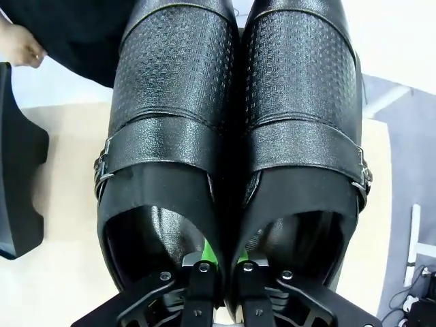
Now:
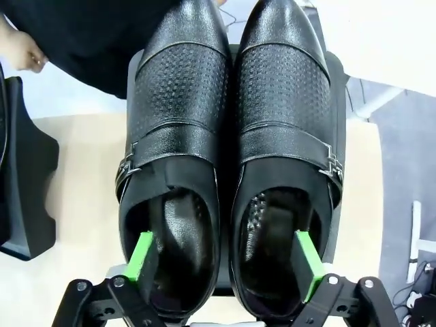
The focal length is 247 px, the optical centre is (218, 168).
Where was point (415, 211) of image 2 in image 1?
[415, 214]
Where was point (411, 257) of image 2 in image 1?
[409, 260]
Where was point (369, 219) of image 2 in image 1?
[377, 224]
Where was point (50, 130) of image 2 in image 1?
[40, 120]
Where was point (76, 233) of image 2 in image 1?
[64, 231]
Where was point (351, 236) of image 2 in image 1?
[358, 241]
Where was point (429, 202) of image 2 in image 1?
[429, 206]
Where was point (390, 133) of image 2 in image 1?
[391, 135]
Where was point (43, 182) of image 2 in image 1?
[31, 176]
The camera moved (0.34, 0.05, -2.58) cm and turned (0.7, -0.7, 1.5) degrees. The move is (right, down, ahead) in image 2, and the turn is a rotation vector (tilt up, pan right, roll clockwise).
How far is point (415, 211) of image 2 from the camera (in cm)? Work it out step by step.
Same point in image 1: (415, 214)
Lens distortion: too large to triangulate
Depth by eye ≈ 100.5 cm
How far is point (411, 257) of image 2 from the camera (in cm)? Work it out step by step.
Same point in image 1: (409, 260)
Lens distortion: too large to triangulate
Depth by eye ≈ 97.8 cm
